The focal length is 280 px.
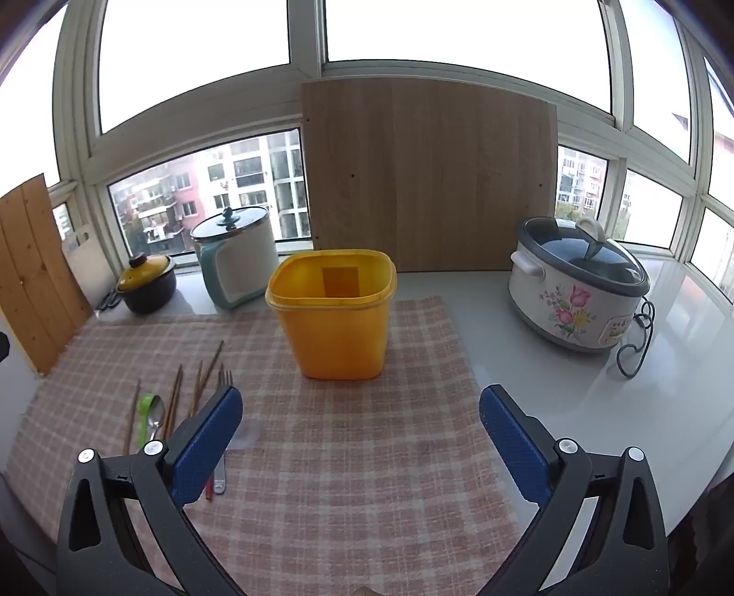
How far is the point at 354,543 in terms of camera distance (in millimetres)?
198

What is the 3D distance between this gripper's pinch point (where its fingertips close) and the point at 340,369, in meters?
0.229

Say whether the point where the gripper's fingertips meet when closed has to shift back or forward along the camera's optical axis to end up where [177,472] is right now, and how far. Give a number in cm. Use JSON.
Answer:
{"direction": "back", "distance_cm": 7.1}

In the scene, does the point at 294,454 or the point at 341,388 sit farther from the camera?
the point at 341,388

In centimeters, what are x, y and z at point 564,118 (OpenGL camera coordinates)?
(49.4, 45.6, -43.6)

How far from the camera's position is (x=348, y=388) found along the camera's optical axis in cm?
36.0

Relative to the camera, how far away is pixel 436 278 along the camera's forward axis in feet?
1.865

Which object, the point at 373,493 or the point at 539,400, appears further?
the point at 539,400

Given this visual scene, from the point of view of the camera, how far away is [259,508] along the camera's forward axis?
0.740 ft

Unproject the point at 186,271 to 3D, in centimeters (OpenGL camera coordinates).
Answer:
(-48.1, 9.4, -66.8)

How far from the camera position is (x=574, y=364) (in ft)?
1.161

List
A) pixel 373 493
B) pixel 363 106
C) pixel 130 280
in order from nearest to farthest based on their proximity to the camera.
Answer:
pixel 373 493, pixel 363 106, pixel 130 280

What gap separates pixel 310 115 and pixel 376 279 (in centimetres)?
35.4

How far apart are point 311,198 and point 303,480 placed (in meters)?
0.480

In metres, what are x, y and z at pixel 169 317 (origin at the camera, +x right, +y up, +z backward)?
(-0.407, -0.025, -0.497)

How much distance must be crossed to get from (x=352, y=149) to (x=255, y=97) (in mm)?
239

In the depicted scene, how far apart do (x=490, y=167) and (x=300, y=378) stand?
525 mm

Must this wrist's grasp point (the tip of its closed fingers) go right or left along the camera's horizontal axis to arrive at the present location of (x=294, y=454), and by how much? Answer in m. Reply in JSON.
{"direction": "left", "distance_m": 0.077}

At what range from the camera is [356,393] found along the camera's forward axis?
35.2 centimetres

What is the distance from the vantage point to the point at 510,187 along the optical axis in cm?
49.8

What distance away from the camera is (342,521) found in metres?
0.218

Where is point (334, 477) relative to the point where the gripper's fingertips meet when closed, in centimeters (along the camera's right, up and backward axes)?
(-3.1, -14.7, -13.2)

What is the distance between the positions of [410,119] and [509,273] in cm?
39.3

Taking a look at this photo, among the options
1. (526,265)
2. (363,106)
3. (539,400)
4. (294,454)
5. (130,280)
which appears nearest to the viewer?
(294,454)

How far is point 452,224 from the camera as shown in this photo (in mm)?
543

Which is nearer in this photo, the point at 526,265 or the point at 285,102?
the point at 526,265

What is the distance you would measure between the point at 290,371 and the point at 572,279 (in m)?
0.418
